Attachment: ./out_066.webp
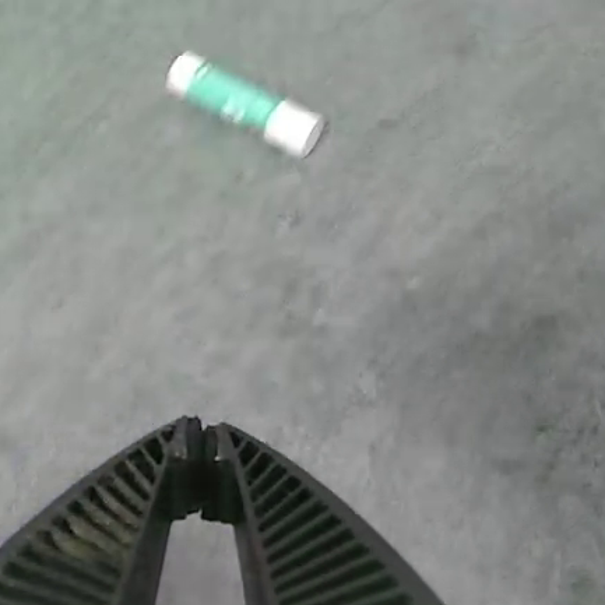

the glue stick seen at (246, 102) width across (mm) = 22
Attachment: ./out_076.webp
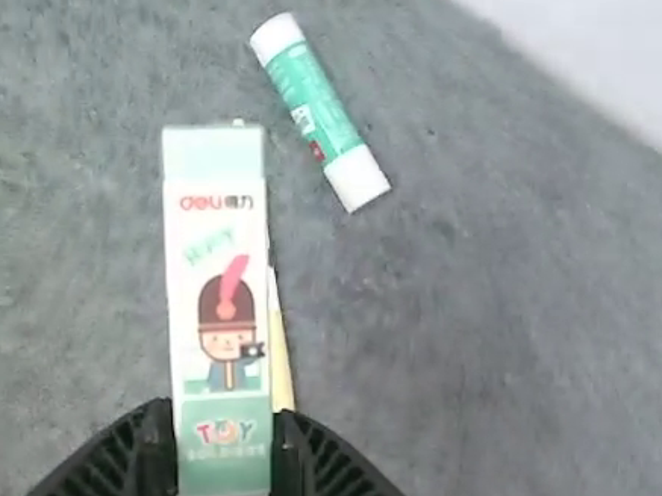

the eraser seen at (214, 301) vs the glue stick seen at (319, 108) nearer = eraser
